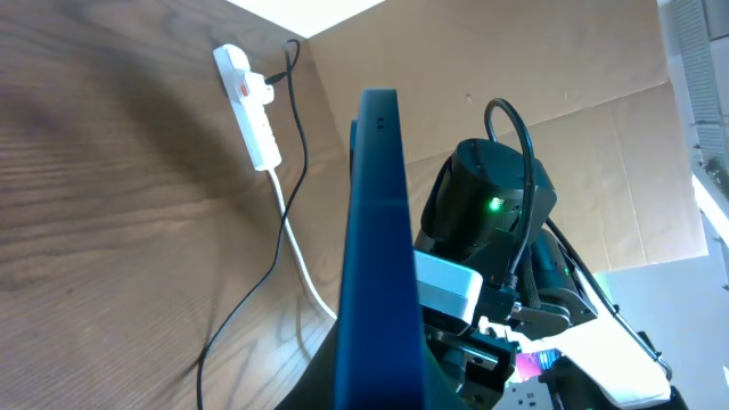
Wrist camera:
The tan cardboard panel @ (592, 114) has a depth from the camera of thirty-three inches.
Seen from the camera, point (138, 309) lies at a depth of fourteen inches.
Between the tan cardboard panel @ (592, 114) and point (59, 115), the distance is thirty-seven inches.
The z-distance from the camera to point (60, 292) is twelve inches.
